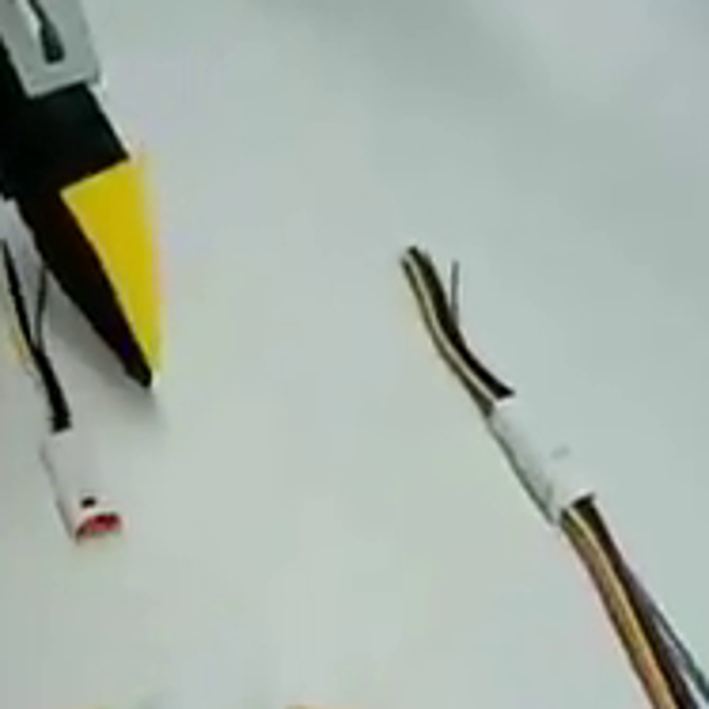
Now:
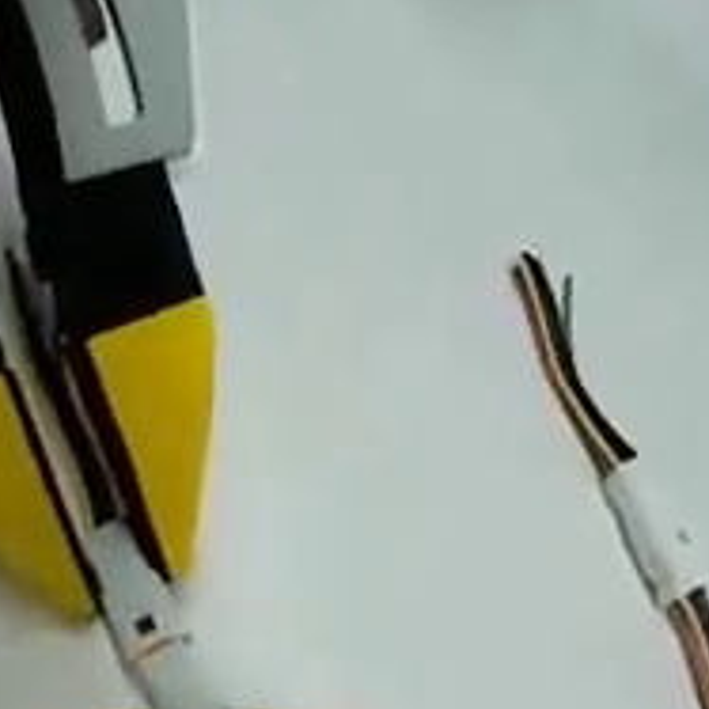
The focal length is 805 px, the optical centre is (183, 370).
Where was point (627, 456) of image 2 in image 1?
[505, 395]
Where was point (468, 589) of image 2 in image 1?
[362, 513]
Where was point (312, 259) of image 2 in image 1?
[222, 269]
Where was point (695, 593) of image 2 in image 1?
[581, 501]
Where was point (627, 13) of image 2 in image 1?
[531, 45]
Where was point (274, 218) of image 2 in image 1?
[190, 240]
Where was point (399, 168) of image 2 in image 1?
[302, 193]
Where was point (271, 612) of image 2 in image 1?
[185, 537]
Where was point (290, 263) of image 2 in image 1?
[202, 273]
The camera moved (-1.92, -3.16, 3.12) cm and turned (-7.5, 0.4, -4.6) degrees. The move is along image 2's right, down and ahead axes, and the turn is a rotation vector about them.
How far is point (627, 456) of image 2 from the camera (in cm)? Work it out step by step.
Match in image 1: (505, 395)
Lens distortion: too large to triangulate
Depth: about 16.4 cm
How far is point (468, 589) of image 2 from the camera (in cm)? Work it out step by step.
Match in image 1: (362, 513)
Lens distortion: too large to triangulate
Depth: about 14.9 cm
